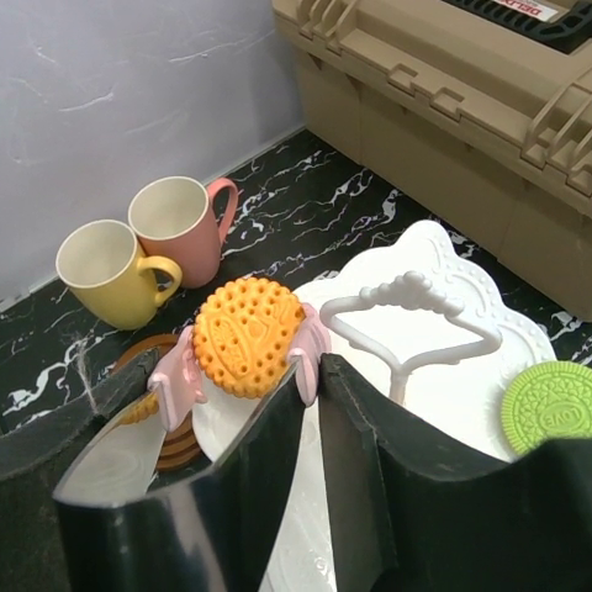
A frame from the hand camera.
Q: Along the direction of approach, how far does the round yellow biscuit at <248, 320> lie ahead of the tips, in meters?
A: 0.011m.
